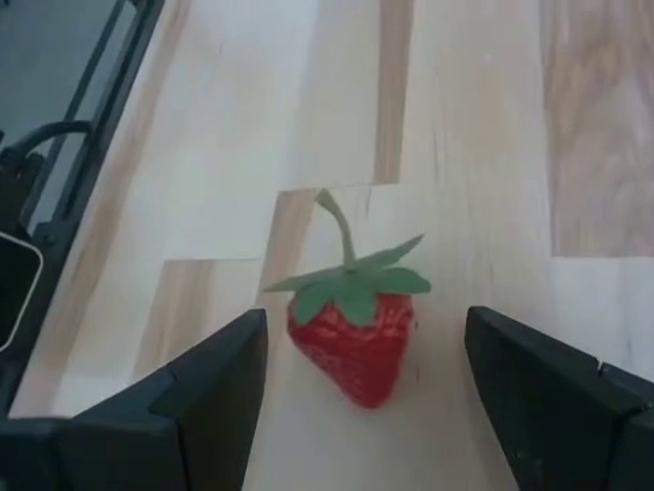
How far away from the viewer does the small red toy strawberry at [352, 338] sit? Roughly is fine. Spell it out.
nine centimetres
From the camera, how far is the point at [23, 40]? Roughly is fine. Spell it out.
two hundred twenty-eight centimetres
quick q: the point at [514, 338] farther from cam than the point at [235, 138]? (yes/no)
no
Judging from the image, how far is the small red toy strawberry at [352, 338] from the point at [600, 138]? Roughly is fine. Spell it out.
nine centimetres
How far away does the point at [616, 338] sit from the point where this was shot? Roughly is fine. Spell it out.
ten centimetres
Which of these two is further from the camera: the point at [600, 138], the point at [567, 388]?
the point at [600, 138]
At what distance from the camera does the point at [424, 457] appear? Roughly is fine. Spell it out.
eleven centimetres
